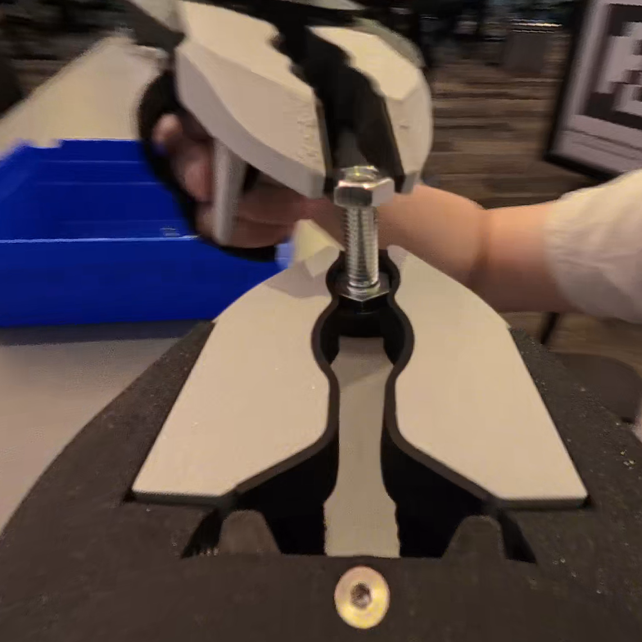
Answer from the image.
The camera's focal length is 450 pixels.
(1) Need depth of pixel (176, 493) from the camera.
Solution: It's roughly 68 mm from the lens.
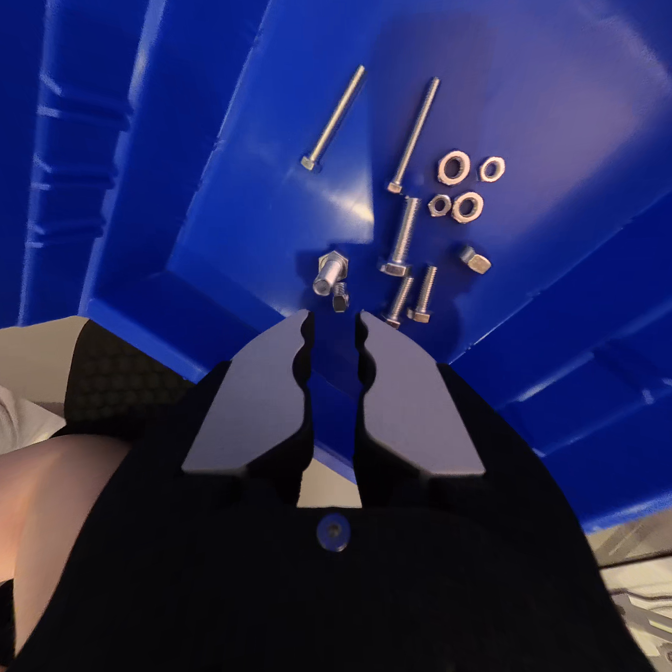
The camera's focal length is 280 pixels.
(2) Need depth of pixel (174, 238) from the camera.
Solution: It's roughly 166 mm from the lens.
